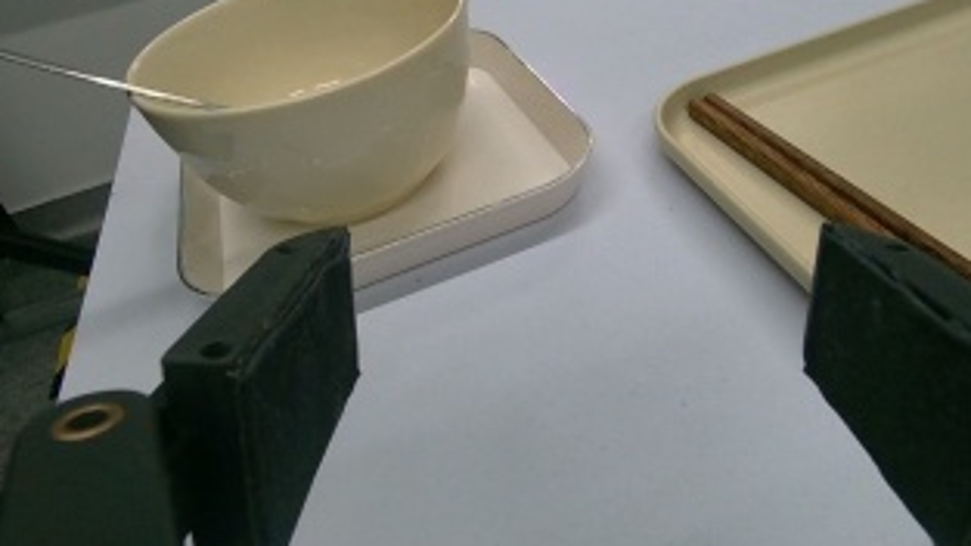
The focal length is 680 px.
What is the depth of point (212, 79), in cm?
26.5
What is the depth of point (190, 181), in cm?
27.0
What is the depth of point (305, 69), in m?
0.288
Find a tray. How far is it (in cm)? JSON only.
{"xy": [504, 178], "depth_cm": 25.8}
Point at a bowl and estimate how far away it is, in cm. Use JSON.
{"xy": [327, 54], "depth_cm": 28.9}
